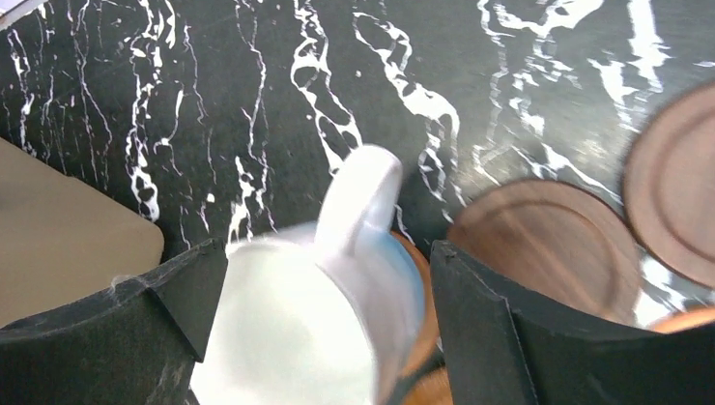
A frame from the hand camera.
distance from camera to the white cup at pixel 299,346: 15.0 centimetres
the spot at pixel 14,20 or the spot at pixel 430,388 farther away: The spot at pixel 14,20
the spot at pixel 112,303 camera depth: 8.7 centimetres
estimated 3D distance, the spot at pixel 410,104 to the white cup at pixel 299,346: 14.0 centimetres
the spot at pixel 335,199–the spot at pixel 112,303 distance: 7.9 centimetres
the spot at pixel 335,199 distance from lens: 14.9 centimetres
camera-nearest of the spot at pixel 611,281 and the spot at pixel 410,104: The spot at pixel 611,281
